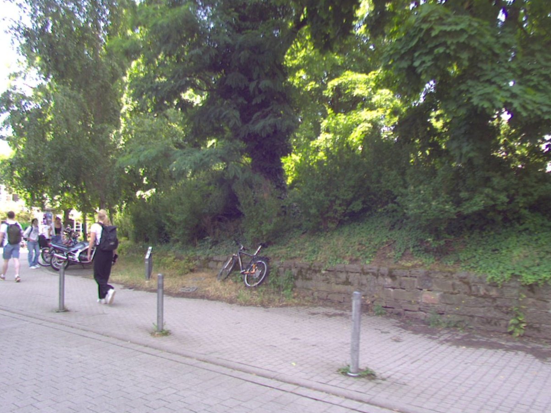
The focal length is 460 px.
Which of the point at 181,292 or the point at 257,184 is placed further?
the point at 257,184

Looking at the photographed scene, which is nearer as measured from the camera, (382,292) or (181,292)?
(382,292)

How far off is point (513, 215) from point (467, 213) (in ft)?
2.43

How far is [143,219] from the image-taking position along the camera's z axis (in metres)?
16.6

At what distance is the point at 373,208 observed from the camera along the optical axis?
9927 mm

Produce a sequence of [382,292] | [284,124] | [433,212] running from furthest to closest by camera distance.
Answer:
[284,124] > [382,292] > [433,212]

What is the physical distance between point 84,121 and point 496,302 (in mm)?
14759

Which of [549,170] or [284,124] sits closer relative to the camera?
[549,170]

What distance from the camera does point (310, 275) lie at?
8694 mm

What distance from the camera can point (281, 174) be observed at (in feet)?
38.9

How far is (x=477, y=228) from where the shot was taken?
7.43 metres

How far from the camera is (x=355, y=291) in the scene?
787 centimetres

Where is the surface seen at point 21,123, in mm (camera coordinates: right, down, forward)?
(-8238, -2626, 14757)

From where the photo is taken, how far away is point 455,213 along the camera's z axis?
22.1 ft

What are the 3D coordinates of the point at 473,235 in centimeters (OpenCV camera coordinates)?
(314, 45, 738)

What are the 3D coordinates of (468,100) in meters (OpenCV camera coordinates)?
(2.48, -1.31, 5.99)

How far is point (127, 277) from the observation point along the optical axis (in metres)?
11.7

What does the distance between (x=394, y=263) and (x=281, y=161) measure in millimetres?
5029

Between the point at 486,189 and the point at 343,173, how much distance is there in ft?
11.4

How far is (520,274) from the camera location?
5.94 meters

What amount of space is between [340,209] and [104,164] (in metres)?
8.97

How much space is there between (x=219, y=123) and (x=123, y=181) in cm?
679

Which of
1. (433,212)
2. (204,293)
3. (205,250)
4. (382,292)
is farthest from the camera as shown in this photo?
(205,250)
